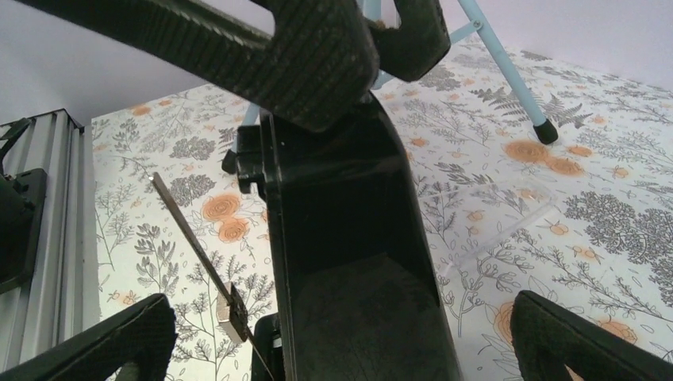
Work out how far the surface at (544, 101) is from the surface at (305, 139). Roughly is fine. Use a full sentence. Measured in 3D, the distance from the surface at (544, 101) to the surface at (305, 139) is 51 cm.
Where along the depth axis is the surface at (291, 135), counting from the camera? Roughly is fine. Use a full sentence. Along the camera's viewing axis, the surface at (291, 135) is 7 cm out.
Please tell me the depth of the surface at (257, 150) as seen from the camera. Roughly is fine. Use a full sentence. From the viewpoint of this photo, the surface at (257, 150) is 7 cm away.
